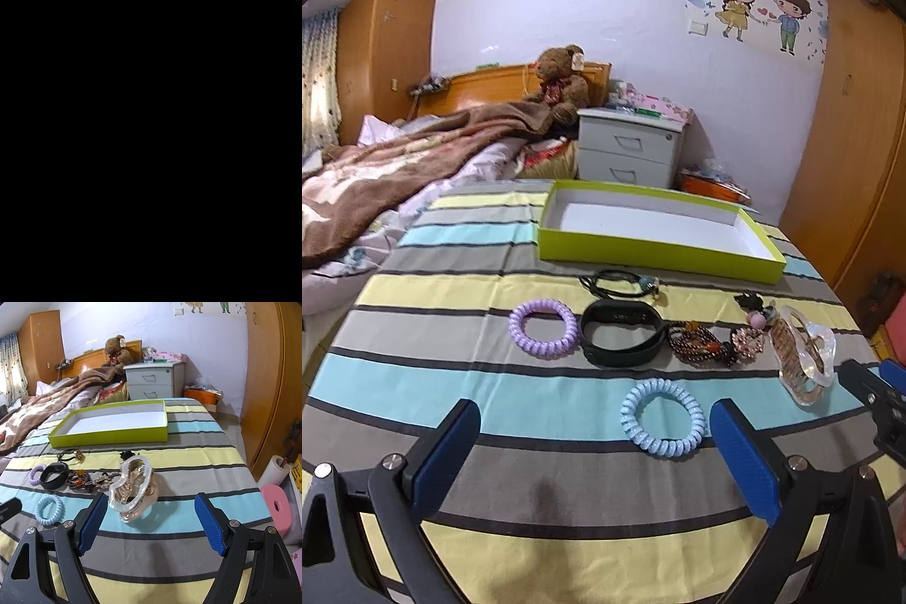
I'm trying to tell which is farther from the camera, the bead @ (621, 285) or the striped tablecloth @ (487, 386).
(A) the bead
(B) the striped tablecloth

(A) the bead

What's the z-distance of point (784, 405) from the camera?
(A) 26.8cm
(B) 12.0cm
(C) 17.9cm

(C) 17.9cm

Report the depth difference of point (384, 130) with respect to the open green box @ (659, 253).
(A) 50.9cm
(B) 87.1cm

(B) 87.1cm

